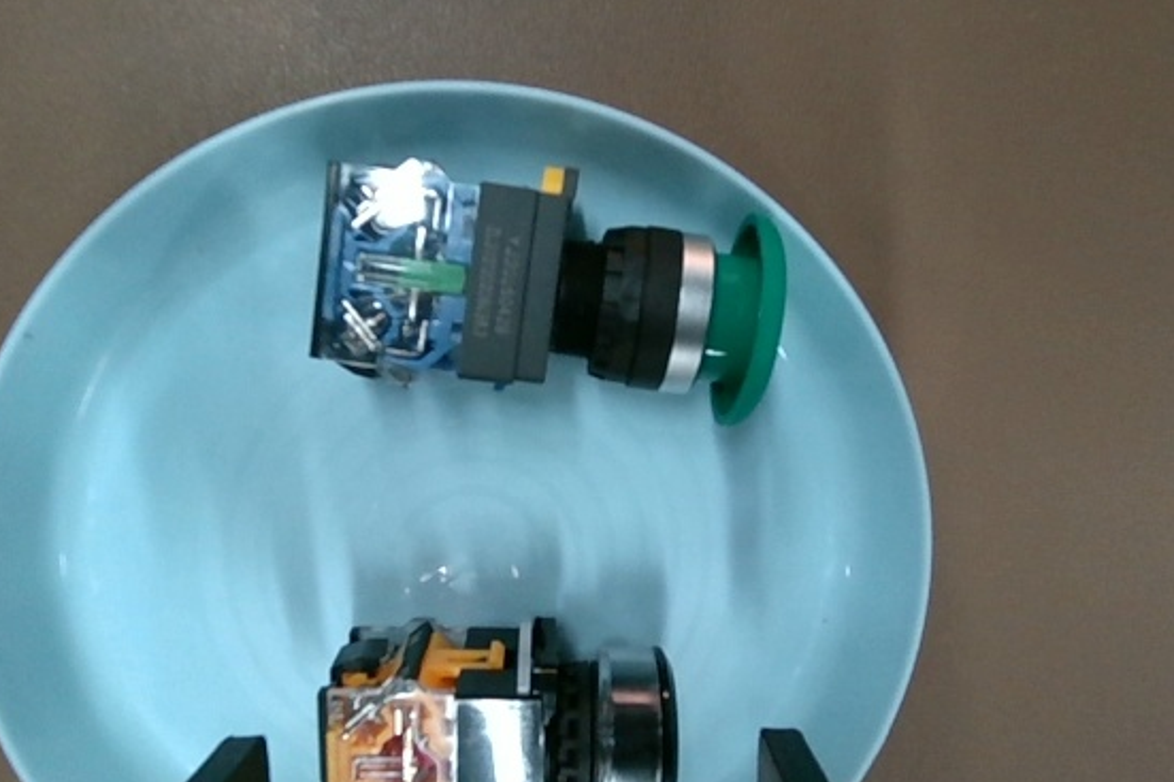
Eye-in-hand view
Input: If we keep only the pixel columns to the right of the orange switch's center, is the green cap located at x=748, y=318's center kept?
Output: yes
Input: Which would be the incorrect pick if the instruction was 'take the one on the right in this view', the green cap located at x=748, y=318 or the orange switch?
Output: the orange switch
